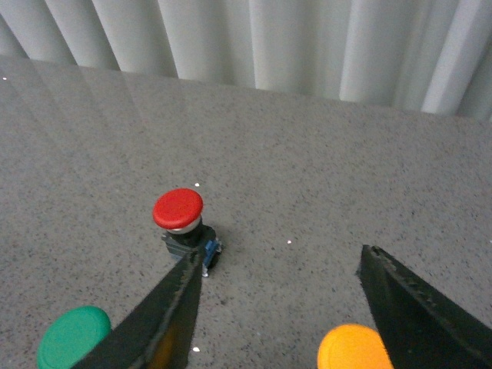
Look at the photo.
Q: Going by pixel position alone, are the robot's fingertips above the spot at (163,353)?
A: yes
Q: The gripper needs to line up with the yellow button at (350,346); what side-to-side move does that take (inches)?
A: right: 1.7 inches
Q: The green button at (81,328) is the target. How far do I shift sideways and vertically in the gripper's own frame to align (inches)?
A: left: 3.5 inches and down: 2.5 inches
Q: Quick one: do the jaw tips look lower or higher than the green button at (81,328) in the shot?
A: higher
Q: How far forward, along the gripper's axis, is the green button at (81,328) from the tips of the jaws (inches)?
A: 0.7 inches
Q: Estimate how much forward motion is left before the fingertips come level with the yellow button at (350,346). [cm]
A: 1.3 centimeters
